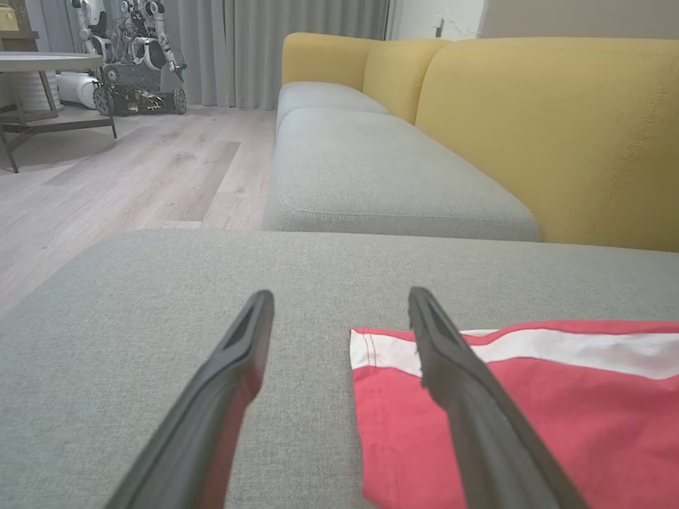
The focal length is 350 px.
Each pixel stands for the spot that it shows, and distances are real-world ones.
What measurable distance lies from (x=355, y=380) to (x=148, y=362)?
156mm

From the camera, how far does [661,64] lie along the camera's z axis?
556 millimetres

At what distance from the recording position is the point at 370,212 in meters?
0.64

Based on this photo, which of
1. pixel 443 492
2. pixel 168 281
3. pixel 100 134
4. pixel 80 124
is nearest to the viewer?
pixel 443 492

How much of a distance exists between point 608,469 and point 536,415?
0.05m

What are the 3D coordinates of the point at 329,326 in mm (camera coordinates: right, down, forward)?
(-9, 63, 296)

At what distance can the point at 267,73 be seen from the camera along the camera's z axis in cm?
338.3

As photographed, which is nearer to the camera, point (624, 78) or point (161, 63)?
point (624, 78)

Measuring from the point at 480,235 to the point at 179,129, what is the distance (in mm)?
2448

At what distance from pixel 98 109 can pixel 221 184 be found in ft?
6.12

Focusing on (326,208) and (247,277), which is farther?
(326,208)

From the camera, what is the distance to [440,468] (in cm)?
17.3

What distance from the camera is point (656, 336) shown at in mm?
243

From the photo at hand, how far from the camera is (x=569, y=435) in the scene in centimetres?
19.6

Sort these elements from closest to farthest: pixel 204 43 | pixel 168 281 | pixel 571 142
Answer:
pixel 168 281, pixel 571 142, pixel 204 43

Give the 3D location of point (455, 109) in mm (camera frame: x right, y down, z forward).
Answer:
(398, -496, 1197)

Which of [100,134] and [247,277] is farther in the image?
[100,134]

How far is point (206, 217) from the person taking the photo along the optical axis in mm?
1300

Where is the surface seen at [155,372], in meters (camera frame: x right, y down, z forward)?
(-0.135, 0.086, 0.247)

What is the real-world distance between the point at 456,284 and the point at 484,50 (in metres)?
1.05

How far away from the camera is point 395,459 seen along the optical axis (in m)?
0.18

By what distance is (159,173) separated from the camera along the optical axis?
1.65m

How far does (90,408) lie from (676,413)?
38.7cm
